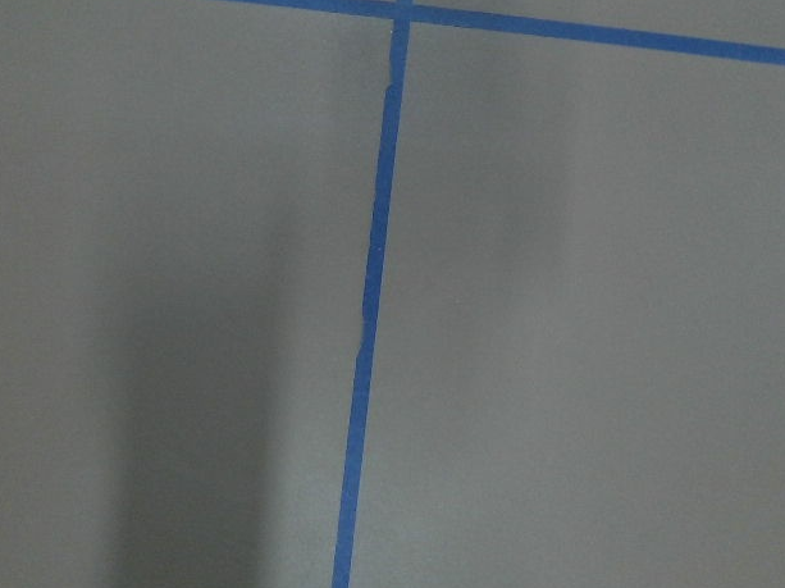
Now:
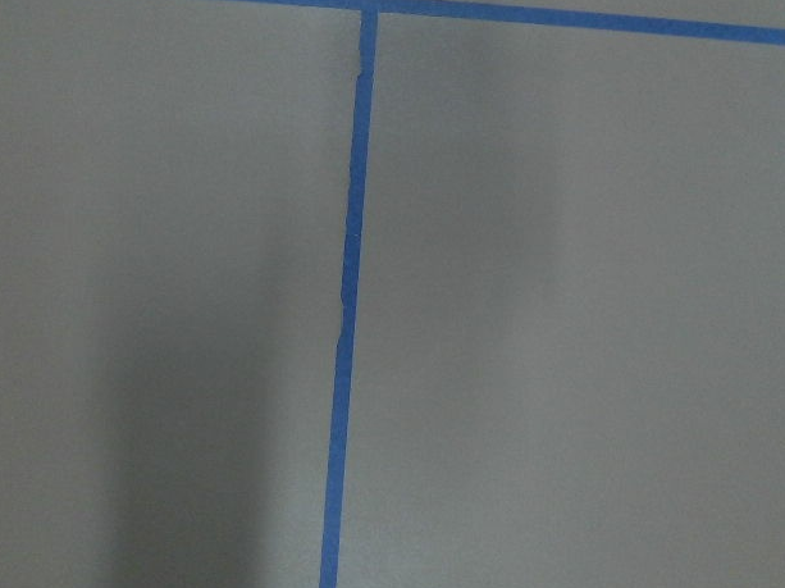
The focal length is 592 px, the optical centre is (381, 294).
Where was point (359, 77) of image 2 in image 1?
[388, 88]
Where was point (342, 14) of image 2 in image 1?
[373, 23]
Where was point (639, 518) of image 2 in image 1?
[646, 537]
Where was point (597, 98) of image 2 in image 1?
[628, 118]
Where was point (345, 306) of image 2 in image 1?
[365, 319]
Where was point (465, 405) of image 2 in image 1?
[480, 421]
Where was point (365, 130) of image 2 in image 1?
[392, 142]
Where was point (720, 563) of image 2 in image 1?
[722, 583]
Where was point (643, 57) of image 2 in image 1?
[677, 77]
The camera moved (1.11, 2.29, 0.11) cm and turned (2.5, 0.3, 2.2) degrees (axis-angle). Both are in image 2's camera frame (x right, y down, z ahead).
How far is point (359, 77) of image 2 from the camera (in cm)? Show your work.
Match in image 1: (388, 88)
Lens distortion: small
Corrected for the turn = (388, 88) rotated by (-2.5, -0.3, -2.2) degrees = (378, 116)
Disparity in y = 116 − 77 = 39 px
Pixels from centre = 116 − 294 = -178 px
Depth = (focal length × move down − pixels from centre × move ahead) ÷ disparity = (592 × 2.29 − (-178) × 0.11) ÷ 39 = (1355.68 − (-19.58)) ÷ 39 = 1375.26 ÷ 39 = 35.3 cm
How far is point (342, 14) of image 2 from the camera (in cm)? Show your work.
Match in image 1: (373, 23)
Lens distortion: small
Corrected for the turn = (373, 23) rotated by (-2.5, -0.3, -2.2) degrees = (360, 54)
Disparity in y = 54 − 14 = 40 px
Pixels from centre = 54 − 294 = -240 px
Depth = (focal length × move down − pixels from centre × move ahead) ÷ disparity = (592 × 2.29 − (-240) × 0.11) ÷ 40 = (1355.68 − (-26.4)) ÷ 40 = 1382.08 ÷ 40 = 34.6 cm
